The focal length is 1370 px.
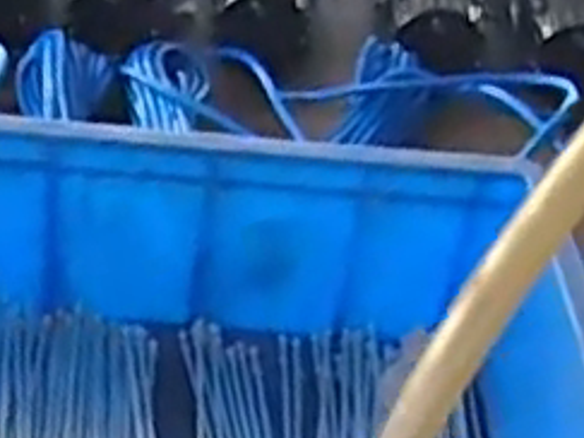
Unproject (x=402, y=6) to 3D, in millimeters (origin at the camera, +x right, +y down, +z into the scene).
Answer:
(99, -190, 1244)

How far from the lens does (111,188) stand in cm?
81.0

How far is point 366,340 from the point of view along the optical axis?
875 millimetres

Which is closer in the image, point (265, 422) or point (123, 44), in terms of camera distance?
point (265, 422)

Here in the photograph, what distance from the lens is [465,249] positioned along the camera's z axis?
0.868 metres

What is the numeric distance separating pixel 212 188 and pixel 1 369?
0.546 feet

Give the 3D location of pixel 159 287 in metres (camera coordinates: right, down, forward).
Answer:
(-0.084, 0.043, 0.866)

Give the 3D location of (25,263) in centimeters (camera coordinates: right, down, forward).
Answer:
(-16.6, 2.8, 84.5)

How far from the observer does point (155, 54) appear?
1.172 m

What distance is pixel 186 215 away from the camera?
820 millimetres

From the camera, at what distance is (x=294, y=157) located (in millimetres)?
811

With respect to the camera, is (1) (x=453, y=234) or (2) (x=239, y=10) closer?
(1) (x=453, y=234)

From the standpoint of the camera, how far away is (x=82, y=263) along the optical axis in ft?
2.790

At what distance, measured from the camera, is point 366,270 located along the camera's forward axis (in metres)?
0.863

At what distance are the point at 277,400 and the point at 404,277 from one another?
0.115 metres

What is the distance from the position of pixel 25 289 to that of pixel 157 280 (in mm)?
83

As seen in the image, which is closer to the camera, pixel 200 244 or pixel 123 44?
pixel 200 244

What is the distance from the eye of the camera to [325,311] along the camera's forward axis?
87.2 centimetres

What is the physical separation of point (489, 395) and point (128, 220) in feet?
0.797

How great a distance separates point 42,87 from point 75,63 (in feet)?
0.114
